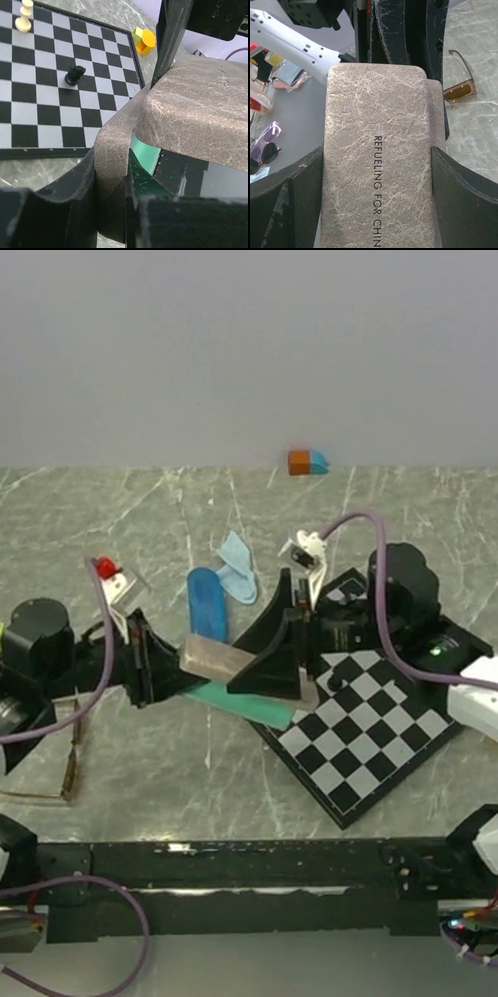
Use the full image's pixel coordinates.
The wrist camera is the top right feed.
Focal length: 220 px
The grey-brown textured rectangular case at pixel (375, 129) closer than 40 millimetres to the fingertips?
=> yes
